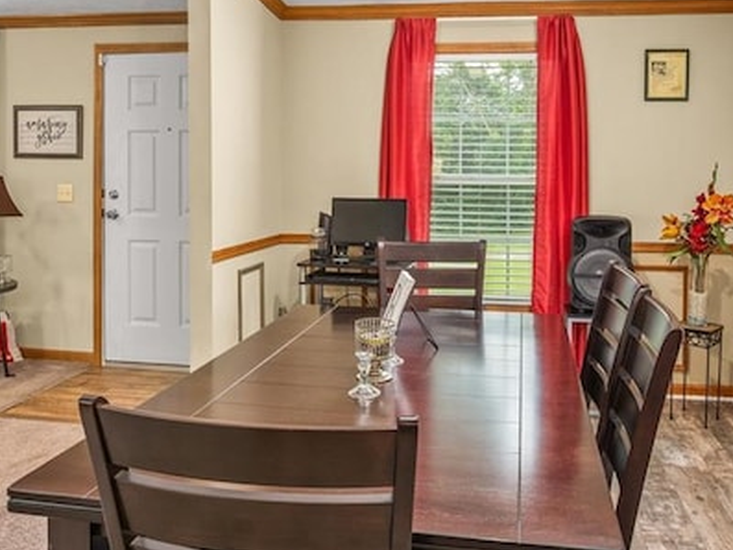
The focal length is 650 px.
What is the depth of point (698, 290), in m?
3.654
